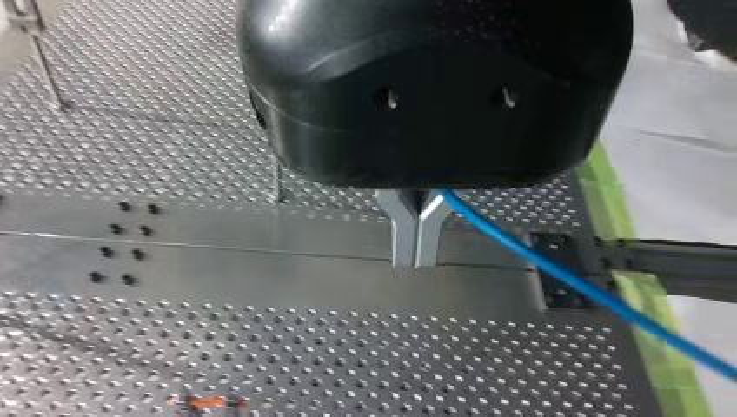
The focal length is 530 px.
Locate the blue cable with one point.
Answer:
(558, 271)

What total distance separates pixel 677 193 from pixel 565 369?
332mm

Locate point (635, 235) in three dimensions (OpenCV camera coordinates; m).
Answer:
(0.313, 0.013, 0.636)

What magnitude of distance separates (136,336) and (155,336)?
0.017 m

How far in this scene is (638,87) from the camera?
830mm

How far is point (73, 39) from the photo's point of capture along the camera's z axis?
0.745m

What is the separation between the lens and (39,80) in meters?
0.681

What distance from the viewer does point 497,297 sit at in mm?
548

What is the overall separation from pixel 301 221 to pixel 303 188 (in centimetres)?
5.1

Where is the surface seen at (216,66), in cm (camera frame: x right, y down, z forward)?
(-22.1, -22.1, 74.1)

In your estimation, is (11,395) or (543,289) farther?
(543,289)

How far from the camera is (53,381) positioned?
442 mm

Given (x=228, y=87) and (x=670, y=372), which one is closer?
(x=670, y=372)

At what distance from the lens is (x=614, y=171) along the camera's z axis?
2.304ft

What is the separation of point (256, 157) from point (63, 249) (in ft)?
0.746

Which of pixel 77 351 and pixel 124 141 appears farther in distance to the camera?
pixel 124 141

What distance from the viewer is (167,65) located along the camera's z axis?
731mm

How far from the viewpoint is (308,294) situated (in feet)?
1.710
